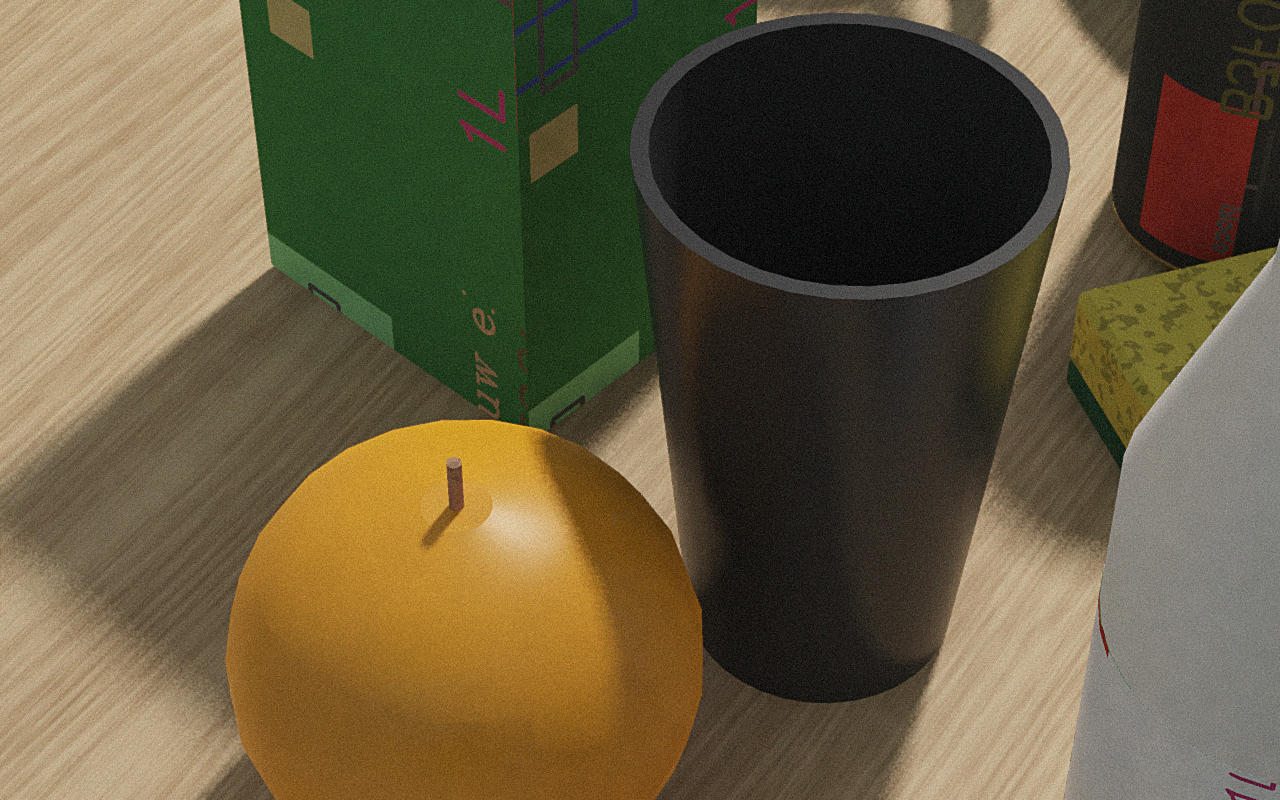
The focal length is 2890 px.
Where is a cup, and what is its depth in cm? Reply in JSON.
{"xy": [837, 383], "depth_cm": 46.4}
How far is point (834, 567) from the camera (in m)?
0.503
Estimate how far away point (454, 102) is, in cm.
53.3
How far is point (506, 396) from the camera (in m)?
0.578
